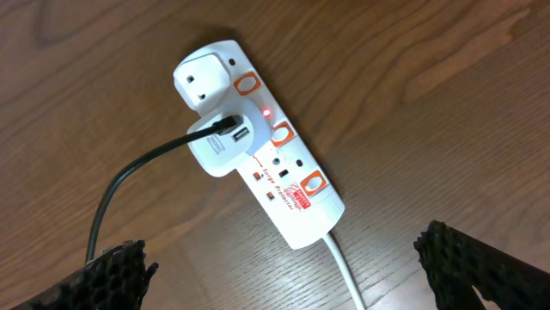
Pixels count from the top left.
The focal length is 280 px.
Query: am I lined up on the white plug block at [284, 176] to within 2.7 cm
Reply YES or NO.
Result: NO
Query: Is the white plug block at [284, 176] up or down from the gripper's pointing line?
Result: down
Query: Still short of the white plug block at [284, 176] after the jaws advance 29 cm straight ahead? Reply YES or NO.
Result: NO
